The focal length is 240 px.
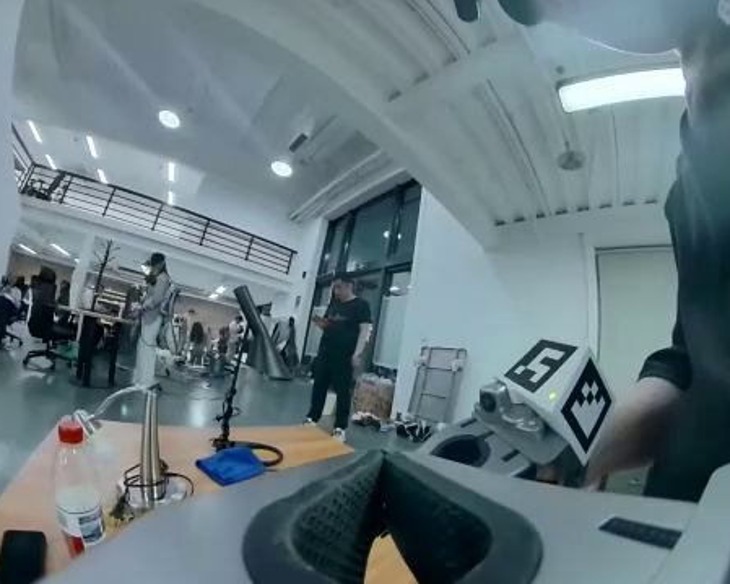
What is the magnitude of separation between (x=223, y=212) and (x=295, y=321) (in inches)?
119.17

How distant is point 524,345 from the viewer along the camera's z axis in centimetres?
221.0

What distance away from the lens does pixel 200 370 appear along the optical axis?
12.847 feet

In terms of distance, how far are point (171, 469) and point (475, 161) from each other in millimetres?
2663

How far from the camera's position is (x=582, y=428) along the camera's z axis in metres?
0.116

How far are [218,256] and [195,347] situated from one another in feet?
6.878

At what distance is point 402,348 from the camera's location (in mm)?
3326

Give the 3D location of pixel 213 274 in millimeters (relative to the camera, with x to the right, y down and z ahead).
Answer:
(-3410, -486, 5188)

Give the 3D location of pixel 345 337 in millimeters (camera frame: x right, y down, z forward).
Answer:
(-188, 428, 2294)

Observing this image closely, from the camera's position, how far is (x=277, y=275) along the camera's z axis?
5.975 m

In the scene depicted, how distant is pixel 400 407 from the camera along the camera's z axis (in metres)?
2.986

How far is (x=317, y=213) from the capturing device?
234.55 inches

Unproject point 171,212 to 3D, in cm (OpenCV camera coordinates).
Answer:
(-412.1, -183.4, 457.0)

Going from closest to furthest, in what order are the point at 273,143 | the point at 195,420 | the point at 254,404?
the point at 195,420, the point at 254,404, the point at 273,143

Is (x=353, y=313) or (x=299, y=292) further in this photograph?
(x=299, y=292)

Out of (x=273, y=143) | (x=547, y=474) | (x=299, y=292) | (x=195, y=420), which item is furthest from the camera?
(x=299, y=292)

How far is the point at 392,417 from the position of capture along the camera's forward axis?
2984 mm

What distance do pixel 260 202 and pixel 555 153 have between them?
19.274 ft

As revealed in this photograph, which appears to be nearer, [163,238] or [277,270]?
[163,238]

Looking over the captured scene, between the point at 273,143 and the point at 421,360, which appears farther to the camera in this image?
the point at 273,143

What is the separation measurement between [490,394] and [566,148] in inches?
77.38

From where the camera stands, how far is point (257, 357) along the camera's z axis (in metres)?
0.688

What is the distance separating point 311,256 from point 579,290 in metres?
5.264
